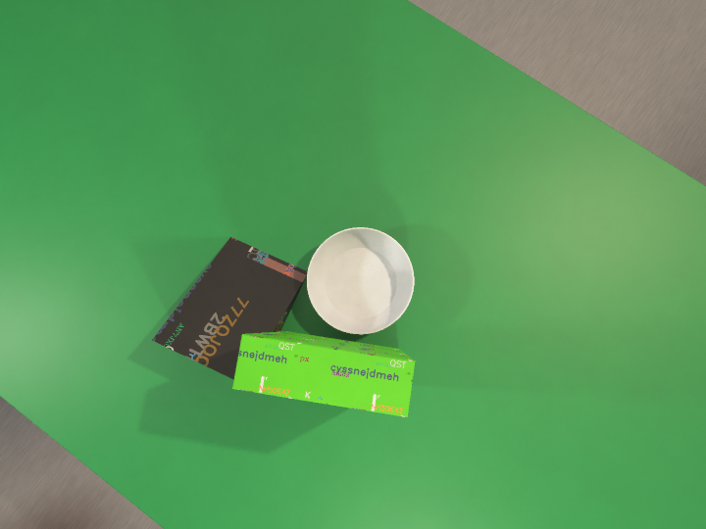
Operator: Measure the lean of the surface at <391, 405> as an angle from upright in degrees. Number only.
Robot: 90
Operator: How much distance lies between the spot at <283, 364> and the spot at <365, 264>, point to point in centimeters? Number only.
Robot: 24.0
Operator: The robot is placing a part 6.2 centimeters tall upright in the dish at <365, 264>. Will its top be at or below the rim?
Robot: No.
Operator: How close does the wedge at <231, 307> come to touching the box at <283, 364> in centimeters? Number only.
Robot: 0.7
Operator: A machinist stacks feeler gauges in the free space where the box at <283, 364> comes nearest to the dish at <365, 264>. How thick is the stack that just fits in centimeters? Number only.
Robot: 1.0
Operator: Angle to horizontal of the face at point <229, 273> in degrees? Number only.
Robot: 30
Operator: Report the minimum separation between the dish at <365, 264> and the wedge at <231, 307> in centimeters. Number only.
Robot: 1.7
